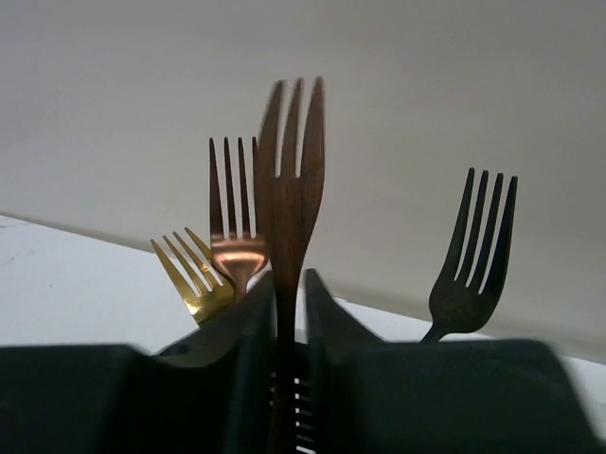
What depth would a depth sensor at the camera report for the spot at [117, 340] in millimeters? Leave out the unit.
313
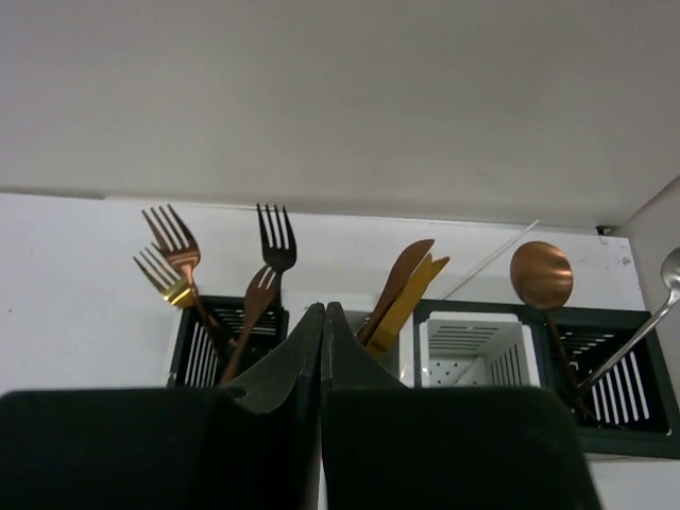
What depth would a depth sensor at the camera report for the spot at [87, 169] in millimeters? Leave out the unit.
490
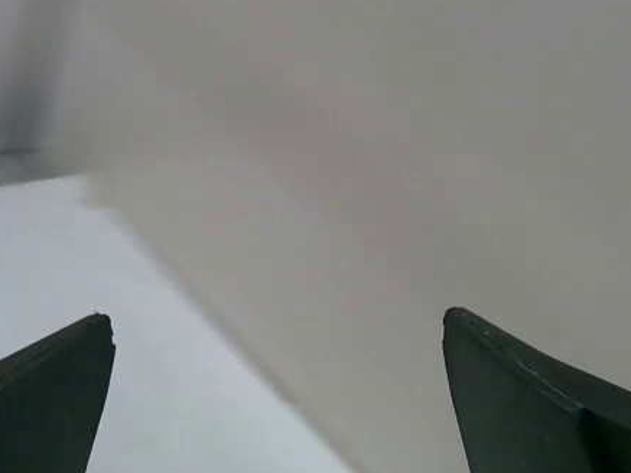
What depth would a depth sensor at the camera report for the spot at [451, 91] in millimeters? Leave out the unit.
490
